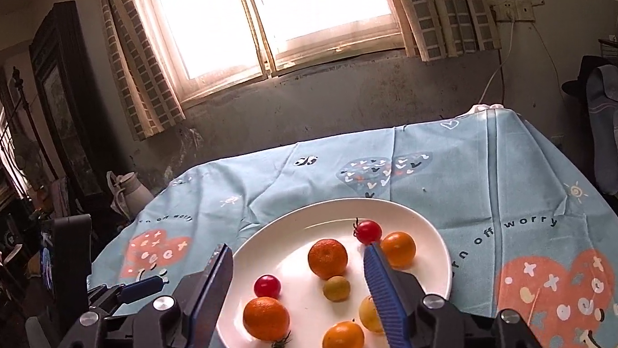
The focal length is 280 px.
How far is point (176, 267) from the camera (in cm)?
39.6
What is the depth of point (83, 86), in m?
1.198
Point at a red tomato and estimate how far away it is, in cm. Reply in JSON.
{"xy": [267, 286], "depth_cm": 29.0}
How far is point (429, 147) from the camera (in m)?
0.458
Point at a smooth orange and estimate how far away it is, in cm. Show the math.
Pixel: (327, 257)
Endpoints: (309, 265), (346, 251)
Size in the image = √((346 − 309)² + (265 − 251)²) = 40 px
True size ≈ 4.4 cm
Distance from the camera = focal length × true size ÷ size in the image = 280 × 4.4 ÷ 40 = 30.8 cm
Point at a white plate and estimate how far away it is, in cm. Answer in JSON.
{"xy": [277, 249], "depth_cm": 36.3}
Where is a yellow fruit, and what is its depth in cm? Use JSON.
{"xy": [338, 288], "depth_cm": 26.6}
